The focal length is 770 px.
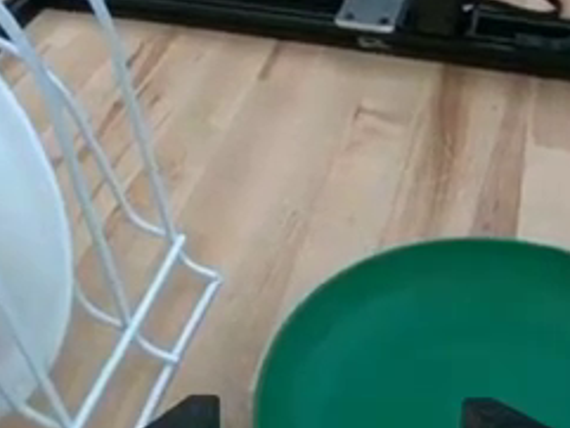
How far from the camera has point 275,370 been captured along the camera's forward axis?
1.279 ft

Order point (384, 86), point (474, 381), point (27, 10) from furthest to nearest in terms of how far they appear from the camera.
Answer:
1. point (27, 10)
2. point (384, 86)
3. point (474, 381)

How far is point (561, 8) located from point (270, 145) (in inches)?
11.87

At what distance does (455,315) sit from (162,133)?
27.7 centimetres

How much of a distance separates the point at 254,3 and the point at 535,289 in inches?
16.24

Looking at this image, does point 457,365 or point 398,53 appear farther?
point 398,53

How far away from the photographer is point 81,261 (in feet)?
1.602

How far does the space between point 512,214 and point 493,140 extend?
86 mm

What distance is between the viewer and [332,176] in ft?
1.834

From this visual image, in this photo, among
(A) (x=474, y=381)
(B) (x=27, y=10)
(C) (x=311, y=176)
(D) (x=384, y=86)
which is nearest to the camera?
(A) (x=474, y=381)

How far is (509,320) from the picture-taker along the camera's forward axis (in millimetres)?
432

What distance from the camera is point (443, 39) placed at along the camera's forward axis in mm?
674

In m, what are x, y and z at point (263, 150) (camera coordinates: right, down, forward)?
(-0.016, -0.046, 0.581)

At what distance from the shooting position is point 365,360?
1.351 ft

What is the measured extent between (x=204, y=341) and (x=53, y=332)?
0.394 ft

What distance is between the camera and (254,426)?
361 millimetres

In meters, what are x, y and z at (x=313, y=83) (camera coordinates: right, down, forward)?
(0.023, -0.106, 0.652)

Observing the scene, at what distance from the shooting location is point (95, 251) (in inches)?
19.49

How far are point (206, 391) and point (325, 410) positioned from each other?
6.8 centimetres

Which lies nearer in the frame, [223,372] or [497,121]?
[223,372]

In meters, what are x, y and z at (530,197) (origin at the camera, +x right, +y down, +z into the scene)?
(0.171, -0.010, 0.542)

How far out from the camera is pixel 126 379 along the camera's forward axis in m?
0.414

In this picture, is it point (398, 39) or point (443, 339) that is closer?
point (443, 339)
